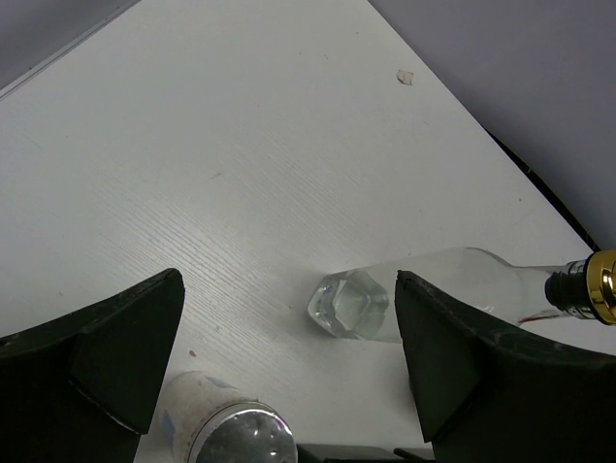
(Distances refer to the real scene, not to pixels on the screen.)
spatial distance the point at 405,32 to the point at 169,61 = 34.3 cm
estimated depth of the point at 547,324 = 55.5 cm
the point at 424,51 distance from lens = 55.3 cm
